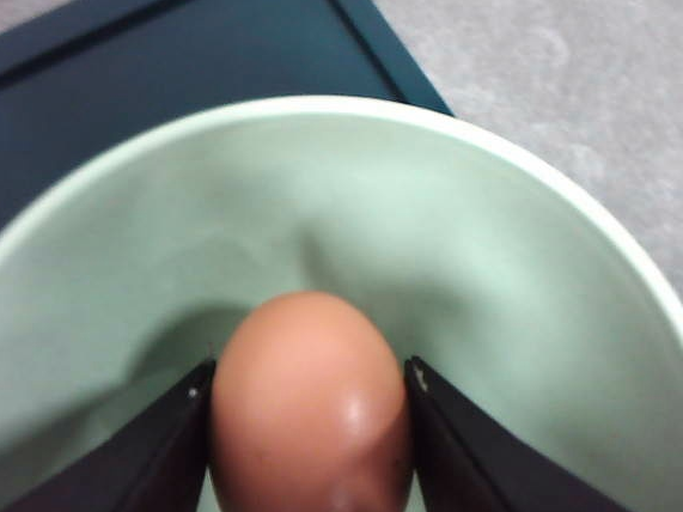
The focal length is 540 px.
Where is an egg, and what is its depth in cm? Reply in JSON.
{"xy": [312, 443], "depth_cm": 9.7}
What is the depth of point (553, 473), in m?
0.080
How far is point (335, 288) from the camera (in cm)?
14.7
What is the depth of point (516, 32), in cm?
18.2
